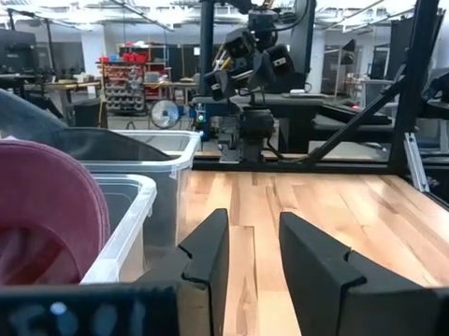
Looking at the image, does the maroon hat at (18, 215) sit to the right of the end effector? True or false? false
How much more must the gripper move forward for its fingers to be level with the maroon hat at (18, 215)? about 0.111 m
